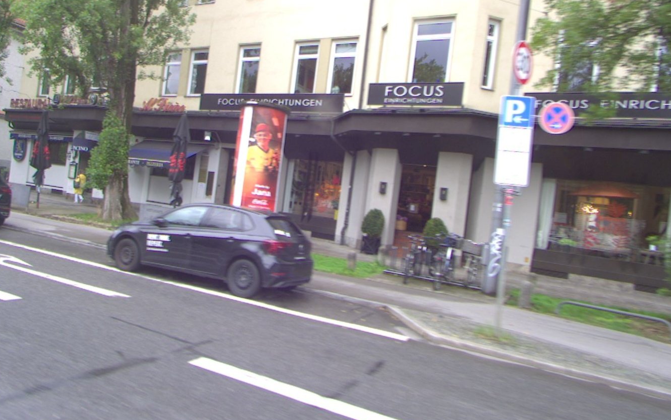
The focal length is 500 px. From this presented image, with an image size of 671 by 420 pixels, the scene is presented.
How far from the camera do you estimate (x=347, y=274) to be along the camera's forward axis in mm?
11615

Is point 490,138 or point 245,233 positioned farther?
point 490,138

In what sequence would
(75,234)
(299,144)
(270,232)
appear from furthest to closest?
(299,144), (75,234), (270,232)

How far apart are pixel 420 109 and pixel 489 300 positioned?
6.75 m

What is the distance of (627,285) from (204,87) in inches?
864

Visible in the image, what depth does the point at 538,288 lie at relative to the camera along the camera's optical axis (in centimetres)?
1255

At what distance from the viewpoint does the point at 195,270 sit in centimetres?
833

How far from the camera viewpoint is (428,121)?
15.5 meters

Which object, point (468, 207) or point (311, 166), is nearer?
point (468, 207)

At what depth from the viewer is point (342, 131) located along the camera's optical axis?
17.4 meters

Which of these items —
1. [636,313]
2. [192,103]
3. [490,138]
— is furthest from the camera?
[192,103]

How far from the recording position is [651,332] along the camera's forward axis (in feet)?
31.5

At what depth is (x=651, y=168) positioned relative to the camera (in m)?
15.1

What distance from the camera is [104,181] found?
16102 millimetres

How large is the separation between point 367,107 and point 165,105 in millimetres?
9941

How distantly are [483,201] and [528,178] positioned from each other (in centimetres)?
970

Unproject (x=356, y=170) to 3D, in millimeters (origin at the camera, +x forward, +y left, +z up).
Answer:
(19081, -781, 1440)

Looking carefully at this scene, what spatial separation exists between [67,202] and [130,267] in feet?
57.6

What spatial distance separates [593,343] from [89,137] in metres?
22.6

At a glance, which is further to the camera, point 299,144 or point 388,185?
point 299,144

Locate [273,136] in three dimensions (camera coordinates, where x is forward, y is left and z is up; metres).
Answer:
(14.17, 1.80, 2.03)

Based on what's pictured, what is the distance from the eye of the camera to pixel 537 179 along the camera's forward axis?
16.5 meters

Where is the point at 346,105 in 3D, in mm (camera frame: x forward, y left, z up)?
(19540, -398, 3939)
